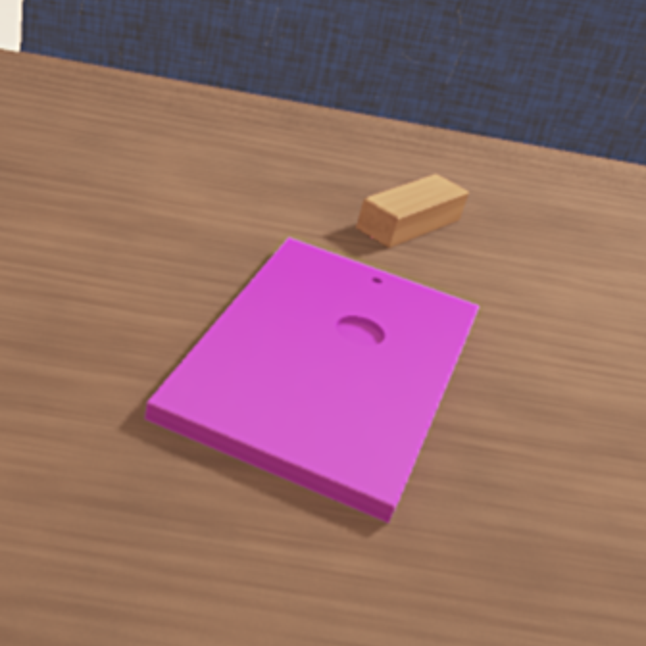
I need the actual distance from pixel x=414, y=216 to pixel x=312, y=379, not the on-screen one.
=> about 0.144 meters
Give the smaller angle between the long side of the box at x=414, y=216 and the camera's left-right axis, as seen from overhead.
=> about 48 deg
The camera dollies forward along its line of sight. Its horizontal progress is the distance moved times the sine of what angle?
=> about 57 deg
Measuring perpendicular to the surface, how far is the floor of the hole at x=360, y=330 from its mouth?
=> about 0.003 meters
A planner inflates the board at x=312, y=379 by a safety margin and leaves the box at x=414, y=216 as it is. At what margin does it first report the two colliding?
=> about 0.036 meters
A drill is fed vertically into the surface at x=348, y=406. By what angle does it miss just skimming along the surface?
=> about 90 deg
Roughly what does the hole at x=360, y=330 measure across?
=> about 0.021 meters
